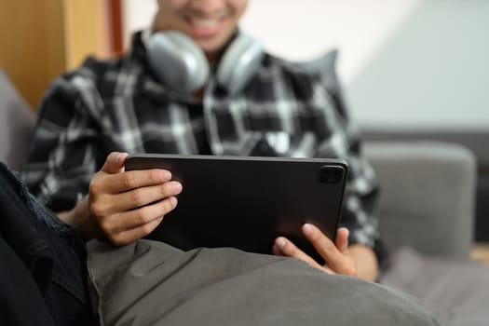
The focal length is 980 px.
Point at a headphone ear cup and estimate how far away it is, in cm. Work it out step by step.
Pixel: (177, 61)
Opposite edges: (152, 34), (202, 86)
Apparent size = √((202 − 152)² + (86 − 34)²) = 72 px
True size ≈ 10.2 cm
Distance from the camera = focal length × true size ÷ apparent size = 980 × 10.2 ÷ 72 = 138.8 cm
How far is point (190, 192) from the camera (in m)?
1.127
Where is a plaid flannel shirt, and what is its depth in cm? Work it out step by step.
Pixel: (170, 126)
Opposite edges: (39, 120), (355, 131)
Apparent size = √((355 − 39)² + (131 − 120)²) = 316 px
True size ≈ 46.3 cm
Distance from the camera = focal length × true size ÷ apparent size = 980 × 46.3 ÷ 316 = 143.6 cm
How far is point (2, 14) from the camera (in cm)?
158.3
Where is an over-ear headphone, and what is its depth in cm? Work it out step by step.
Pixel: (195, 64)
Opposite edges: (148, 59), (259, 64)
Apparent size = √((259 − 148)² + (64 − 59)²) = 111 px
True size ≈ 15.9 cm
Distance from the camera = focal length × true size ÷ apparent size = 980 × 15.9 ÷ 111 = 140.4 cm
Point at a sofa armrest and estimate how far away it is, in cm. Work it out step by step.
Pixel: (425, 196)
Opposite edges: (397, 141), (455, 256)
Apparent size = √((455 − 397)² + (256 − 141)²) = 129 px
True size ≈ 21.8 cm
Distance from the camera = focal length × true size ÷ apparent size = 980 × 21.8 ÷ 129 = 165.6 cm
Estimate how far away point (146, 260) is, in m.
1.089
